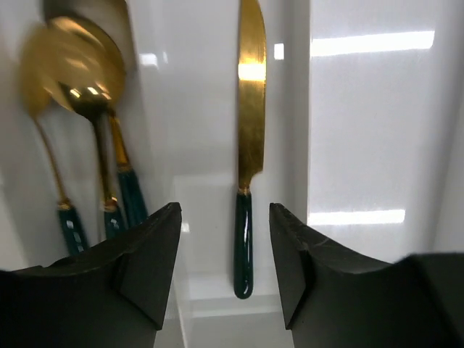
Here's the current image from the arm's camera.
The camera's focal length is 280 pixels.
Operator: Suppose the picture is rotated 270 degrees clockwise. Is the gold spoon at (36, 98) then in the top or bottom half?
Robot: bottom
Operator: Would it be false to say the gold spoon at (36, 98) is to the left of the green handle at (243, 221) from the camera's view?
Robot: no
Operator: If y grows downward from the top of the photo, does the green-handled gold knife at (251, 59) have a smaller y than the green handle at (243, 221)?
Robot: yes
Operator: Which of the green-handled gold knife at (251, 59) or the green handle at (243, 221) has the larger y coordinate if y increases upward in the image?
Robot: the green-handled gold knife
